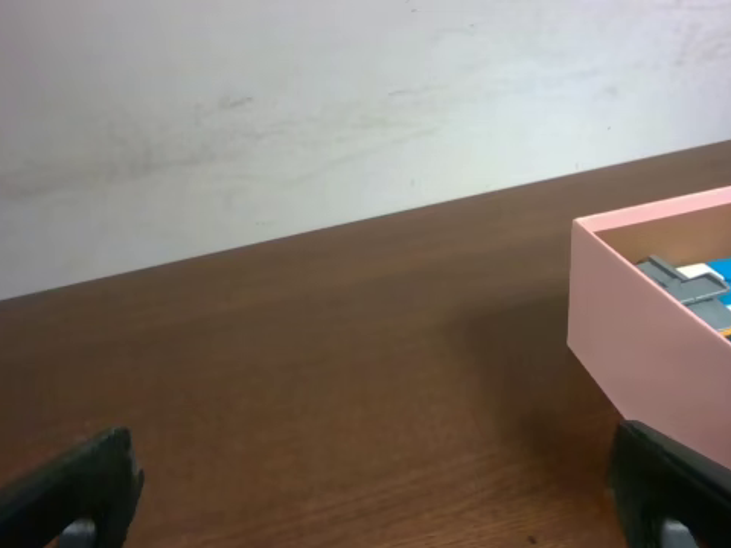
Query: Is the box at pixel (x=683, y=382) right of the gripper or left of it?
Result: Right.
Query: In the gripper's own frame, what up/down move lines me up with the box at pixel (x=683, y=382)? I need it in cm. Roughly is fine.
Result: 8 cm down.
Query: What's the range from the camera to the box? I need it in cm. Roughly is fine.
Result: Approx. 24 cm.
